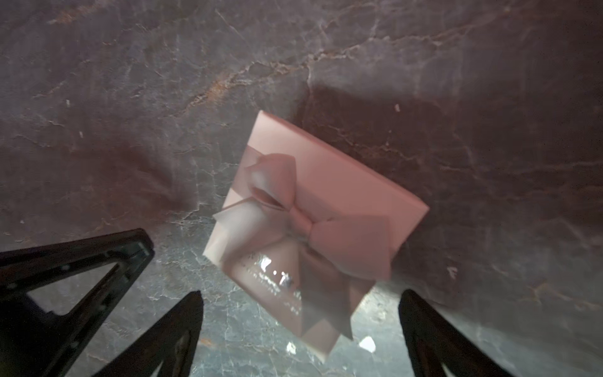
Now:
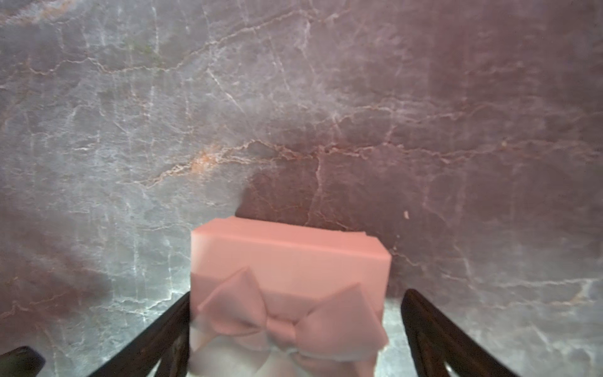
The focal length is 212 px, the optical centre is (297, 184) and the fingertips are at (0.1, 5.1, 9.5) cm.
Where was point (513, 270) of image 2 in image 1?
[529, 153]
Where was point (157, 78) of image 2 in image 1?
[180, 27]
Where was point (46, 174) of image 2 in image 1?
[115, 120]
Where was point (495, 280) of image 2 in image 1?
[505, 167]
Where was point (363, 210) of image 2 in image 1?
[353, 110]
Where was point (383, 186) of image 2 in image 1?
[372, 82]
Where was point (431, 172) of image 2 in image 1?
[421, 58]
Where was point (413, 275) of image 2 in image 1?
[408, 170]
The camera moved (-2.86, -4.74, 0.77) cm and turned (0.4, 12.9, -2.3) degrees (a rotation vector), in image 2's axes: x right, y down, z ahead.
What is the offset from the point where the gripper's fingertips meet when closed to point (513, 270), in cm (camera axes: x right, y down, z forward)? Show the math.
Same point in image 1: (529, 153)
Lens distortion: small
With the camera's turn undone = (529, 153) rotated by (-0.4, -12.9, 2.3) degrees = (444, 167)
Shift in y = 167 - 270 = -103 px
Pixels from centre = 167 - 184 = -17 px
Depth = (focal length × move down - pixels from centre × move ahead) / shift = (212 × (-4.74) - (-17) × 0.77) / (-103) = (-1004.88 - (-13.09)) / (-103) = -991.79 / (-103) = 9.6 cm
Right of the camera ≈ 9.8 cm
Down from the camera ≈ 3.6 cm
From the fingertips = (right, down, depth) - fingertips = (9.8, 3.6, 9.6) - (0.1, 5.1, 9.5) = (9.7, -1.5, 0.1) cm
Between the fingers? no
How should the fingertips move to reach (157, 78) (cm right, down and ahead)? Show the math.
Same point in image 1: (180, 27)
Lens distortion: small
With the camera's turn undone = (180, 27) rotated by (-0.4, -12.9, 2.3) degrees = (117, -3)
Shift in y = -3 - 78 = -81 px
Pixels from centre = -3 - 184 = -187 px
Depth = (focal length × move down - pixels from centre × move ahead) / shift = (212 × (-4.74) - (-187) × 0.77) / (-81) = (-1004.88 - (-143.99)) / (-81) = -860.89 / (-81) = 10.6 cm
Right of the camera ≈ -7.0 cm
Down from the camera ≈ -5.0 cm
From the fingertips = (right, down, depth) - fingertips = (-7.0, -5.0, 10.6) - (0.1, 5.1, 9.5) = (-7.1, -10.1, 1.1) cm
Between the fingers? no
